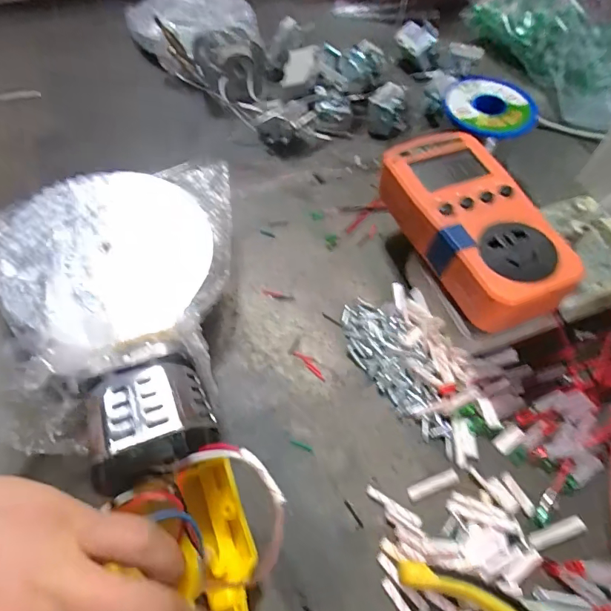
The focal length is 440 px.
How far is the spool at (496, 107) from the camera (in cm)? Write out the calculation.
Opposite edges: (443, 101), (538, 117)
True size ≈ 7.0 cm
Size in pixels = √((538 - 443)² + (117 - 101)²) = 96 px
Distance from the camera = focal length · true size / size in pixels = 440 · 7.0 / 96 = 32.1 cm
